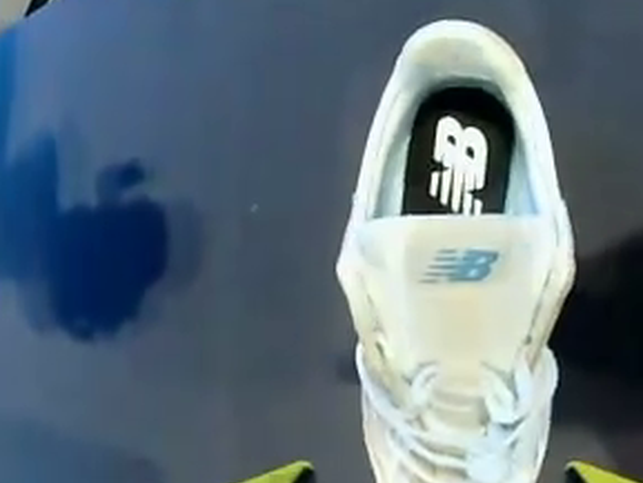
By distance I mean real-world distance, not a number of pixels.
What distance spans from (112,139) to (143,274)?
0.134m

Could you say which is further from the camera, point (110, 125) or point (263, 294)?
point (110, 125)

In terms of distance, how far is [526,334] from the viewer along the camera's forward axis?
0.527ft

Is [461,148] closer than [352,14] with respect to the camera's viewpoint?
Yes

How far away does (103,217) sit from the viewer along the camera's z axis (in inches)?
15.45

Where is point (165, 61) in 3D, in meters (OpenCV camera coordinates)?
(-0.148, -0.161, 0.390)

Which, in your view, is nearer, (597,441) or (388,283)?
(388,283)

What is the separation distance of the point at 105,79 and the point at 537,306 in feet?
1.446

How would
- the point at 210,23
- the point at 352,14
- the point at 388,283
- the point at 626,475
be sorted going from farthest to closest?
the point at 210,23
the point at 352,14
the point at 626,475
the point at 388,283

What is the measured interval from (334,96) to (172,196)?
0.486ft

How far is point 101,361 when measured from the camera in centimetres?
37.9

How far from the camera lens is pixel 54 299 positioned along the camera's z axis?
16.17 inches

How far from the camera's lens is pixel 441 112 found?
0.247 m

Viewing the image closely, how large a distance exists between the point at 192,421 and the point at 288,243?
6.17 inches

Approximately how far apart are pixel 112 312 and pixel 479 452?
32.0 centimetres

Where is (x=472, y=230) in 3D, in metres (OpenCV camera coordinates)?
(0.051, -0.004, 0.155)

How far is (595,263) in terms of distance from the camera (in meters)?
0.249

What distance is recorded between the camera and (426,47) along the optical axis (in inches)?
7.39

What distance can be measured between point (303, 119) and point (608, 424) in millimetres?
290

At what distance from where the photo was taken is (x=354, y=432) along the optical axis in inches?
11.45

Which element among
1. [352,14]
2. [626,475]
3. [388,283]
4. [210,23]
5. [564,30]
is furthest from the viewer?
[210,23]

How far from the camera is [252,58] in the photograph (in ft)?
1.162

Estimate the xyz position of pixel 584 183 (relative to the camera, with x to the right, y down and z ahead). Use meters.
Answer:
(0.159, -0.039, 0.257)
